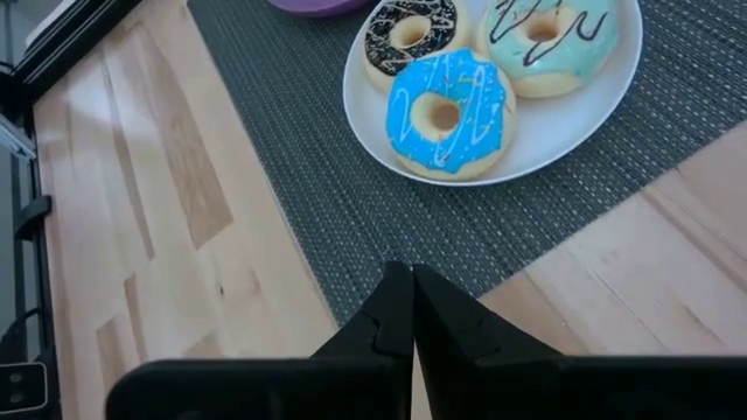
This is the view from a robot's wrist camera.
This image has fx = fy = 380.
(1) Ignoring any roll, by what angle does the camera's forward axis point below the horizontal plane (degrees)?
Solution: 61 deg
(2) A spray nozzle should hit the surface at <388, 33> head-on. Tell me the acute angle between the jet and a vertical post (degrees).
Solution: 10 deg
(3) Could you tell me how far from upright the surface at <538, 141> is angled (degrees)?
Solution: 69 deg
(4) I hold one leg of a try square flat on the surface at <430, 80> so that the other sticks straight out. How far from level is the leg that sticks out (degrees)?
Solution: 69 deg
